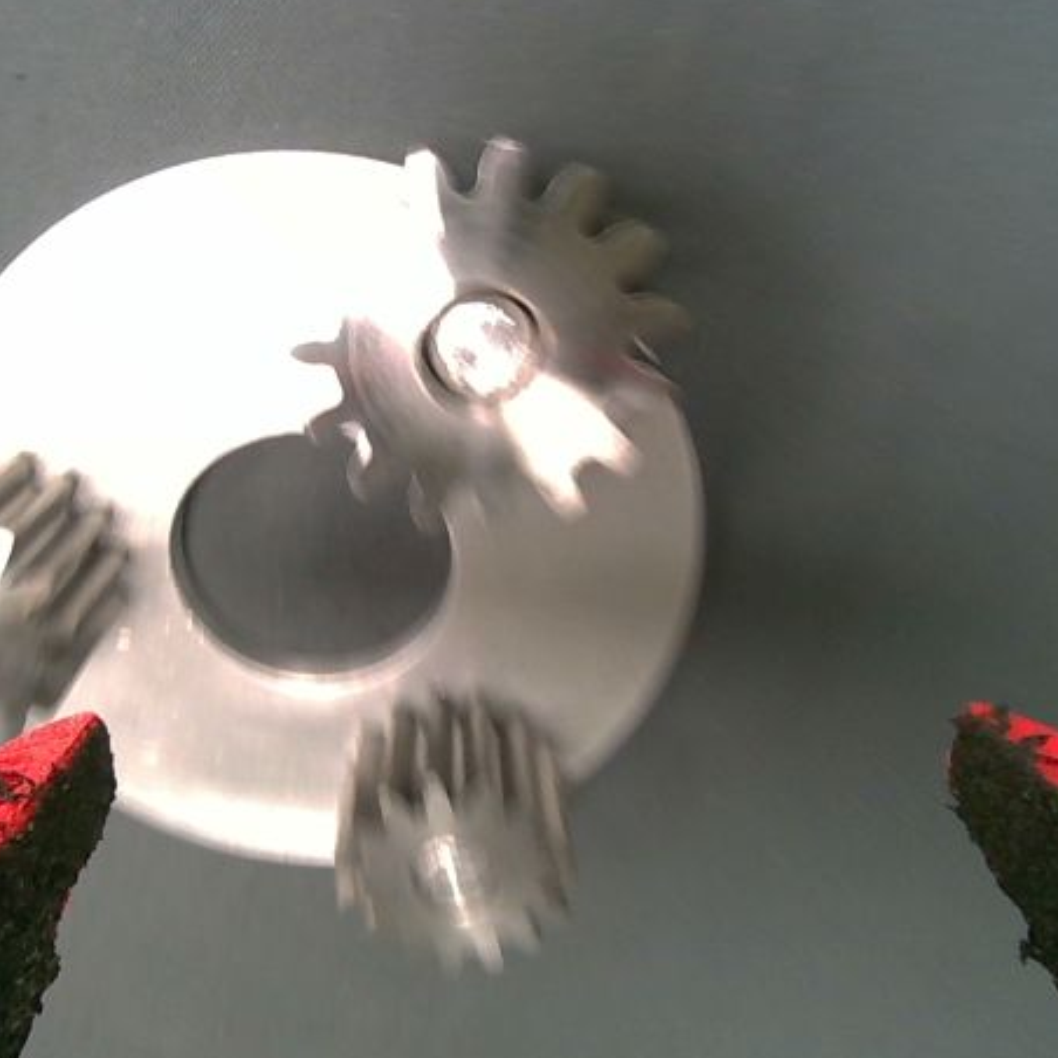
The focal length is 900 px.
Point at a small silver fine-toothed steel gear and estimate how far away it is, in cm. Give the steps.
Pixel: (455, 846)
Edges: (448, 965), (463, 701)
Size in pixels = sqrt((463 - 448)^2 + (965 - 701)^2) = 264 px
Real size: about 4.4 cm
Depth = focal length * real size / size in pixels = 900 * 4.4 / 264 = 15.0 cm
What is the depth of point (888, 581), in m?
0.17
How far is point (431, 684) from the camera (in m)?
0.17
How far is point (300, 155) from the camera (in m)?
0.14
